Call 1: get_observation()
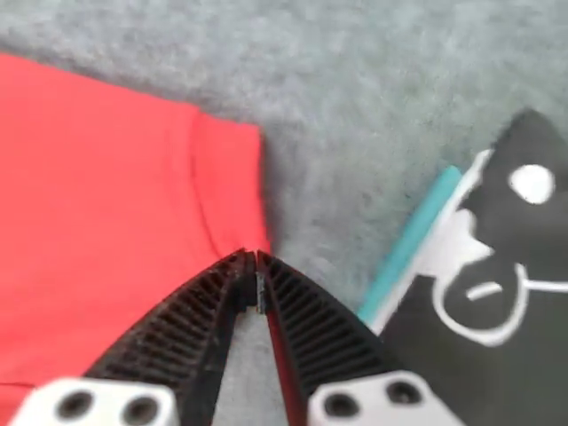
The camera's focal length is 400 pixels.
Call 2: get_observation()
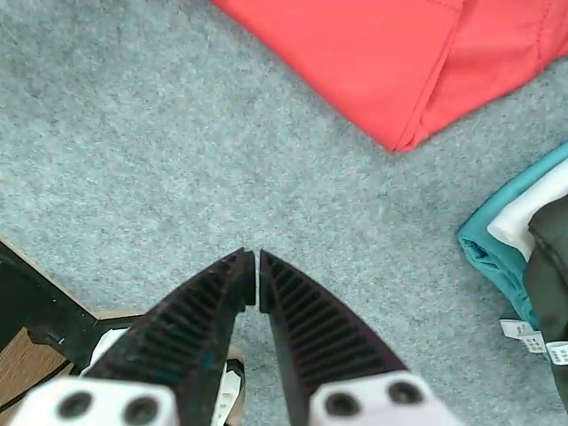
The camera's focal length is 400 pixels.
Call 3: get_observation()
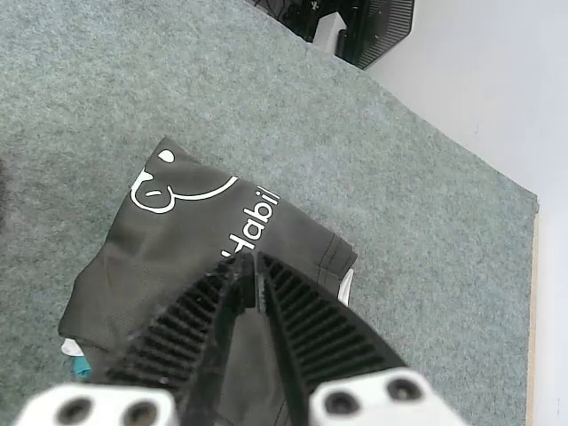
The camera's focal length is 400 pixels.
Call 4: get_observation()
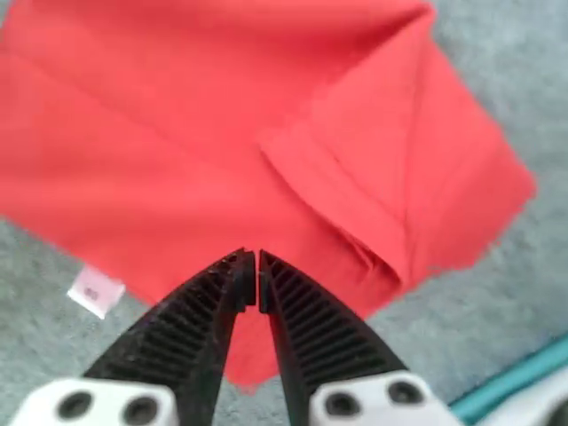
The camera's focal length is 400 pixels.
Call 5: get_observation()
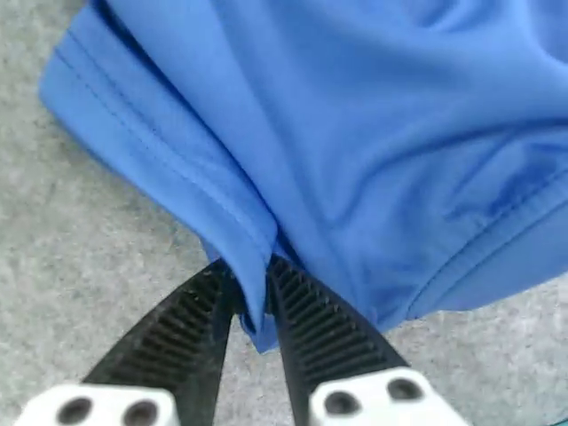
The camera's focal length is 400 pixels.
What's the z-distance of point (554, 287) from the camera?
around 16.9 centimeters
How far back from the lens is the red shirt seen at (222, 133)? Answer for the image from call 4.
around 15.9 centimeters
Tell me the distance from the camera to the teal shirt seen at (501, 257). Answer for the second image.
around 21.3 centimeters
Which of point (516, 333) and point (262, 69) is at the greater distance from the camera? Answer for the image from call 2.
point (516, 333)
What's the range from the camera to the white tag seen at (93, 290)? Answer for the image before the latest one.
around 18.4 centimeters
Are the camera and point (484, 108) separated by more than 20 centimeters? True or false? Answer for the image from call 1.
false
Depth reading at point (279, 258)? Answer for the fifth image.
around 12.6 centimeters
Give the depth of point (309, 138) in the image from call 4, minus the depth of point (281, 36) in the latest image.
3.5 centimeters
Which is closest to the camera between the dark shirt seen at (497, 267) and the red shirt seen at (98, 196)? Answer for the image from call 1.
the dark shirt
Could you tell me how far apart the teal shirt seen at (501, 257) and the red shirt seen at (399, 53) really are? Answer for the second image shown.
around 11.9 centimeters
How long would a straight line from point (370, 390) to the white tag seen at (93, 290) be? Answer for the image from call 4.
around 14.9 centimeters
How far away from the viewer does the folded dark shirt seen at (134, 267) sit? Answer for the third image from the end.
around 23.6 centimeters
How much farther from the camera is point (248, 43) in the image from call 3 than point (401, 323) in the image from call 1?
26.2 centimeters
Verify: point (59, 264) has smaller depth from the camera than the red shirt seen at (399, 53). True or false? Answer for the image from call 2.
false
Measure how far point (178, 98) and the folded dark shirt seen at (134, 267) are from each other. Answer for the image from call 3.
around 16.2 centimeters
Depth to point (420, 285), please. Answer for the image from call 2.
around 25.1 centimeters
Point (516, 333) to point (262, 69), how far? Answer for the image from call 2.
around 22.3 centimeters
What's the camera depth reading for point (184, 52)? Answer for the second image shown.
around 19.6 centimeters
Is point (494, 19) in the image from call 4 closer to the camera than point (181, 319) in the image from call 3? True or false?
false
